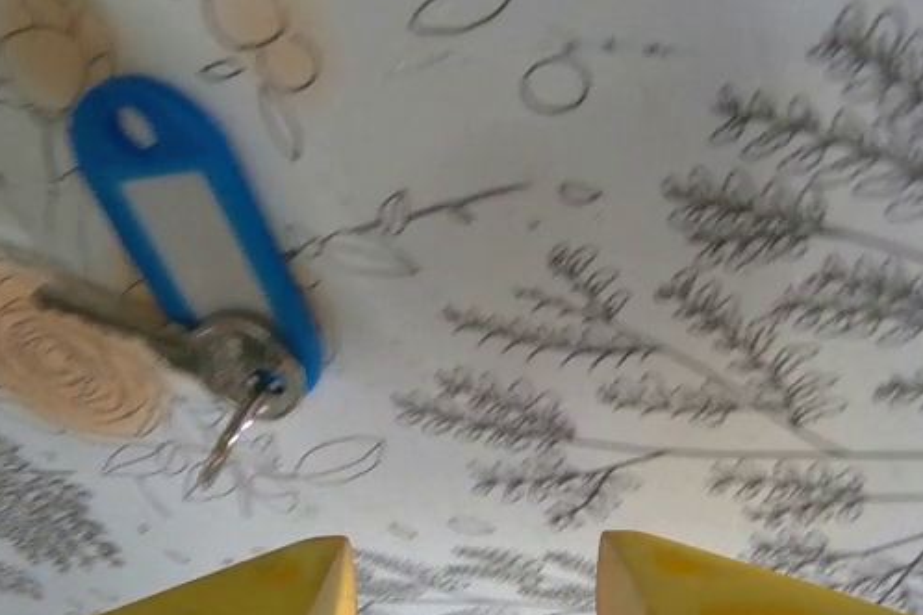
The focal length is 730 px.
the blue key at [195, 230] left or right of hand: left
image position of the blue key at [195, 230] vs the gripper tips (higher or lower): higher
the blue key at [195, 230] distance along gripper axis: 17 millimeters
